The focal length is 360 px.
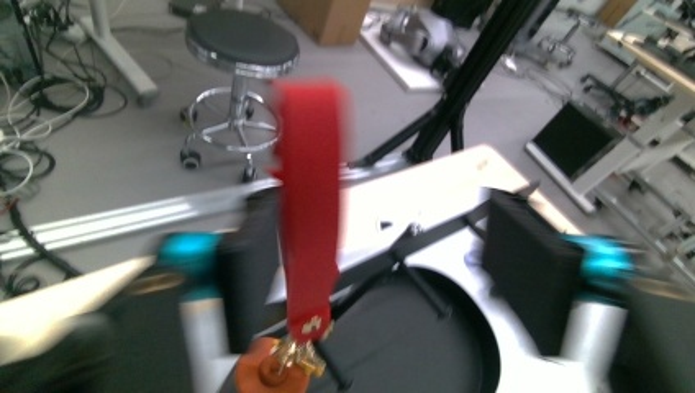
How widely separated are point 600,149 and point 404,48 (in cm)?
127.8

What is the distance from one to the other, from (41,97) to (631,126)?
3839 millimetres

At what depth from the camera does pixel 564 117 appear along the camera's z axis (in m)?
1.911

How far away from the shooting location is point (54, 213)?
971 millimetres

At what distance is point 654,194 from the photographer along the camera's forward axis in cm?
207.3

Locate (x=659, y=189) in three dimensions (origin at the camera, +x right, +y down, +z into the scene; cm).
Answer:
(189.2, -4.6, 214.0)

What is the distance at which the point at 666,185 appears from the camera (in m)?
2.218

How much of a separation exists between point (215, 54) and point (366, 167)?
76.6cm

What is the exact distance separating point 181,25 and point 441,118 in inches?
53.15

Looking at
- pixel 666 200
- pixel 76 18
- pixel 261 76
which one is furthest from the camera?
pixel 666 200

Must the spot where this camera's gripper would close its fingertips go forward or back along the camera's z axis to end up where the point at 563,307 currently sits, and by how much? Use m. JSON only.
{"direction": "back", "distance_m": 0.044}

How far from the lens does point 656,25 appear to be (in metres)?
2.657

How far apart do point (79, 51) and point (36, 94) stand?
0.300m

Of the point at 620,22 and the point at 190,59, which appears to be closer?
the point at 190,59

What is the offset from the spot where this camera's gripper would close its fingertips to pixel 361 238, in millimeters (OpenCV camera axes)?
(7, 44, 325)

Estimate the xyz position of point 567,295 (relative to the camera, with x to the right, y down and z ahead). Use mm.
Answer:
(43, 19, 69)

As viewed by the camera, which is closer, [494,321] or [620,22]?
[494,321]

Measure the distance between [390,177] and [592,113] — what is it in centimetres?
183.4

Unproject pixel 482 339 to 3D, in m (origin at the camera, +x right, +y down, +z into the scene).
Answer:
(0.145, 0.154, 0.380)

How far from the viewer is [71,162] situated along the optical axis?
1.078 meters

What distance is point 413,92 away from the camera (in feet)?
6.854

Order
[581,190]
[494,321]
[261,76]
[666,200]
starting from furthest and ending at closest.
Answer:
[666,200] > [581,190] > [261,76] > [494,321]

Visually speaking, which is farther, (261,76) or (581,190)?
(581,190)

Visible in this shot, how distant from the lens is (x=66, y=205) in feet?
3.258

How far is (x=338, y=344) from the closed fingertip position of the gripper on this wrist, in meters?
0.262

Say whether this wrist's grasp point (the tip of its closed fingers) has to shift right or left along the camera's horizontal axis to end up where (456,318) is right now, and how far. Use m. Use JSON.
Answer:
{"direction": "right", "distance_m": 0.112}

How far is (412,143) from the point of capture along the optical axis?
1.691 m
